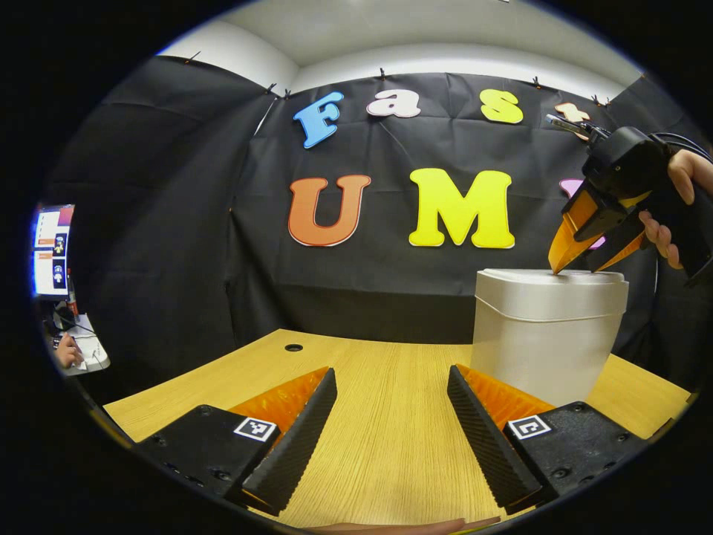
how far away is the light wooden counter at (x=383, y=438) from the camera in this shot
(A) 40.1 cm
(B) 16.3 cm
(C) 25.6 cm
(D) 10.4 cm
C
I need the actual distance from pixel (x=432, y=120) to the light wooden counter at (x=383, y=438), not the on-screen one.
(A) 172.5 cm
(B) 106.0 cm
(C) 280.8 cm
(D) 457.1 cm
B
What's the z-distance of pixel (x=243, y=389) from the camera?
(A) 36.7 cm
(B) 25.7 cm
A
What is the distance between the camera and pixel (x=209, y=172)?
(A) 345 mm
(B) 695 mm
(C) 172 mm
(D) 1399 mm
B
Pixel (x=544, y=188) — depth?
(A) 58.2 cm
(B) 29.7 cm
A
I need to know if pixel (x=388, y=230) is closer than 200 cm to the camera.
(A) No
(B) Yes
B
